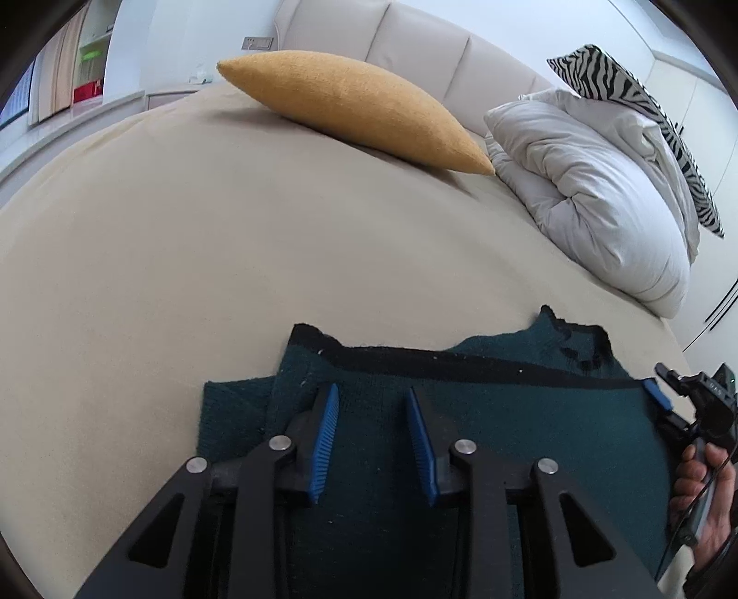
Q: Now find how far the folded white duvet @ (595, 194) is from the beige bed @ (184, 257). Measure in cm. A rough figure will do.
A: 52cm
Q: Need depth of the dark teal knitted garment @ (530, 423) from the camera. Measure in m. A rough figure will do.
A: 0.13m
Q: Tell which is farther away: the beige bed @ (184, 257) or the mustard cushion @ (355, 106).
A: the mustard cushion
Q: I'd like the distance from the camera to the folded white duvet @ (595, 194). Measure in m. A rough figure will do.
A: 0.31m
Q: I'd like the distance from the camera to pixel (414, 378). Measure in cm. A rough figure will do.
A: 13cm
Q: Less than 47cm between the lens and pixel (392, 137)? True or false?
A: true
